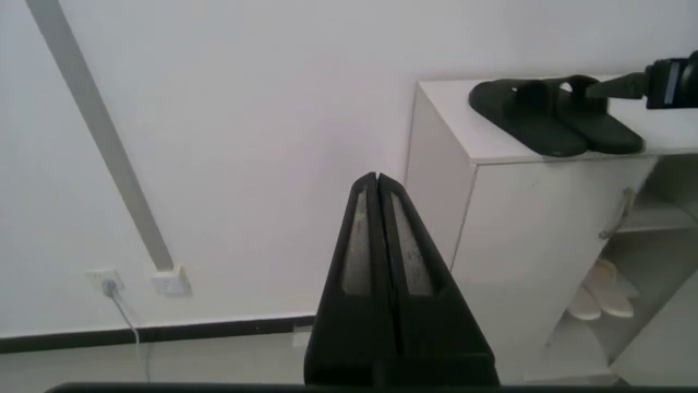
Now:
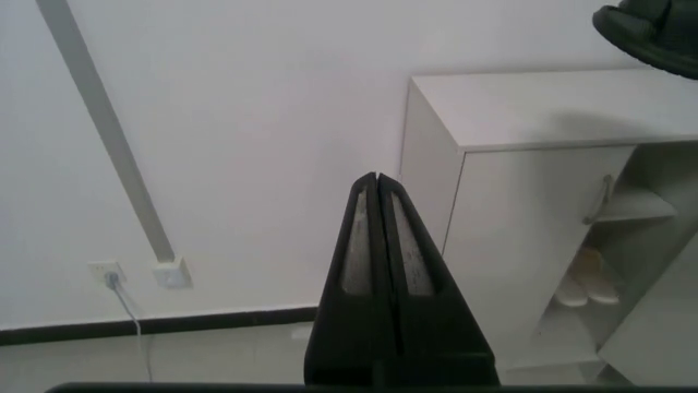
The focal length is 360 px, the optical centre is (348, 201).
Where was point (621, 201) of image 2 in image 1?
[640, 213]
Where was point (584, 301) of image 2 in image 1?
[597, 315]
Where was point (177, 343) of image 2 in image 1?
[176, 351]
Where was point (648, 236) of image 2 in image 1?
[665, 248]
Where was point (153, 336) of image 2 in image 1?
[152, 345]
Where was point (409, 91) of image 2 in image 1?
[416, 96]
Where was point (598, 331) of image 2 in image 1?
[610, 344]
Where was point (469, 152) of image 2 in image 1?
[482, 164]
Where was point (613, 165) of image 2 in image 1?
[633, 177]
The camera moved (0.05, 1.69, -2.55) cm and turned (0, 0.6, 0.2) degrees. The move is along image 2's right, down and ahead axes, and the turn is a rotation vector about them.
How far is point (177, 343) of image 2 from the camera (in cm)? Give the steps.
Match in image 1: (176, 351)
Lens distortion: small
Corrected for the turn = (176, 351) rotated by (0, -0.6, -0.2) degrees = (172, 352)
Shift in y = 352 − 343 = 9 px, too small to triangulate
Depth by eye ≈ 102.2 cm
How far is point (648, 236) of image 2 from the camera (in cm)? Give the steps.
Match in image 1: (665, 248)
Lens distortion: small
Corrected for the turn = (665, 248) rotated by (0, -0.6, -0.2) degrees = (659, 246)
Shift in x = 659 − 648 = 11 px
Pixels from centre = 659 − 348 = 311 px
Depth = (focal length × move right − pixels from centre × move ahead) / shift = (360 × 0.05 − 311 × (-2.55)) / 11 = (18 − (-793.05)) / 11 = 811.05 / 11 = 73.7 cm
